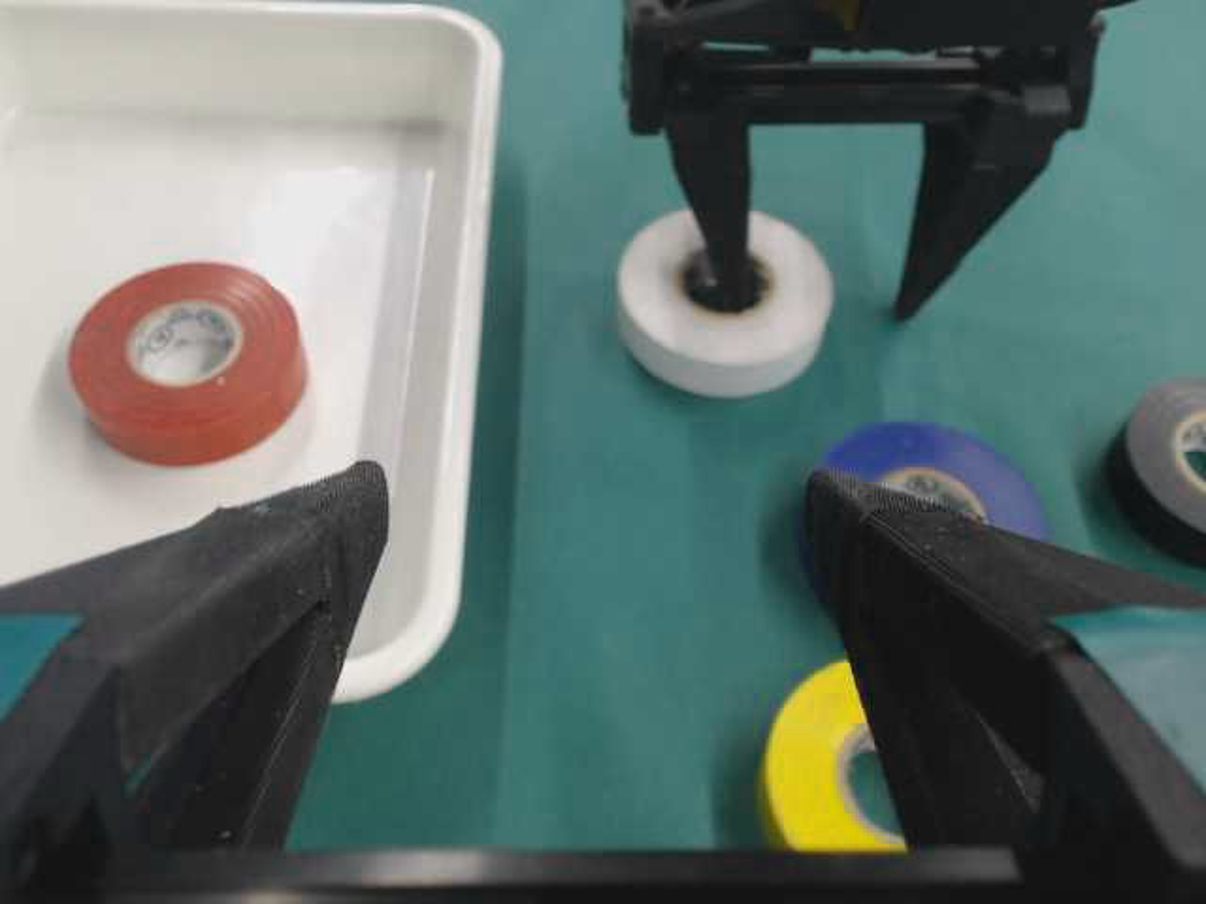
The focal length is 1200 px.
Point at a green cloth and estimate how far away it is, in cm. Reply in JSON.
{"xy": [643, 622], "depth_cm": 36.5}
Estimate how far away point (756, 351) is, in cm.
40.6
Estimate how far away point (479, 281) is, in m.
0.391
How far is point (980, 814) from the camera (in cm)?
12.4
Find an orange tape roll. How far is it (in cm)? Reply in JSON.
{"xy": [185, 356], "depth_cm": 41.2}
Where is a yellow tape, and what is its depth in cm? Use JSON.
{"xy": [811, 810], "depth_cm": 31.5}
